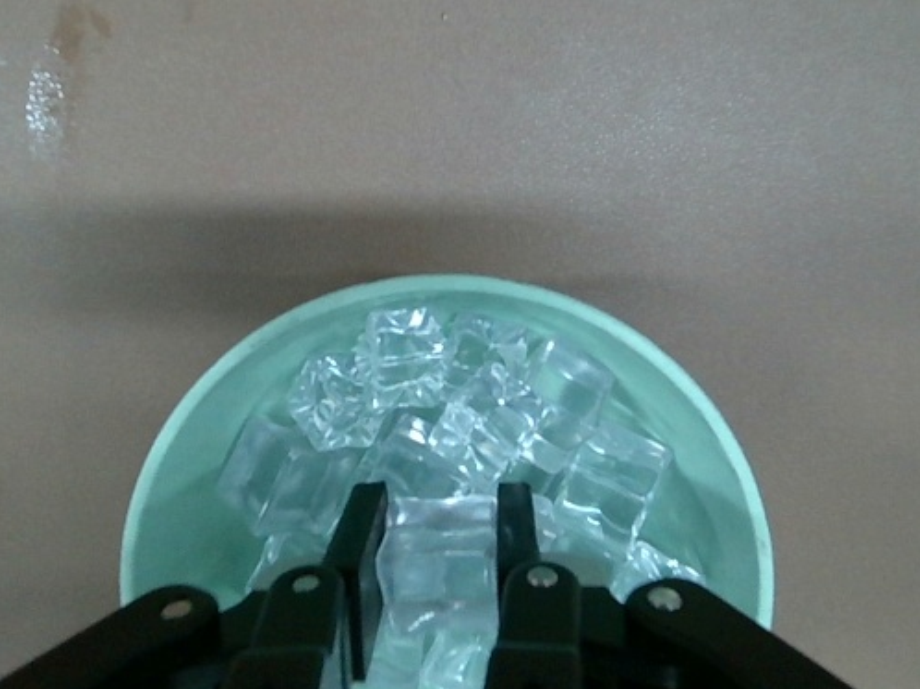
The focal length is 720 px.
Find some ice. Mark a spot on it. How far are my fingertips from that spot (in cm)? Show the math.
Where the fingertips would meet: pixel (441, 525), depth ≈ 16.4 cm
Ice: pixel (436, 556), depth ≈ 16.4 cm
Ahead = object depth − fingertip depth = 16.4 − 16.4 = 0.0 cm
Right of the fingertips ≈ -0.1 cm
Down from the fingertips ≈ 0.7 cm
Straight-line distance = √(ahead² + right² + down²) = √(0.0² + (-0.1)² + 0.7²) = 0.7 cm
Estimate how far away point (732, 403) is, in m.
0.198
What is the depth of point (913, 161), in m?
0.191
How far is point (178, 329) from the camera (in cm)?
19.4
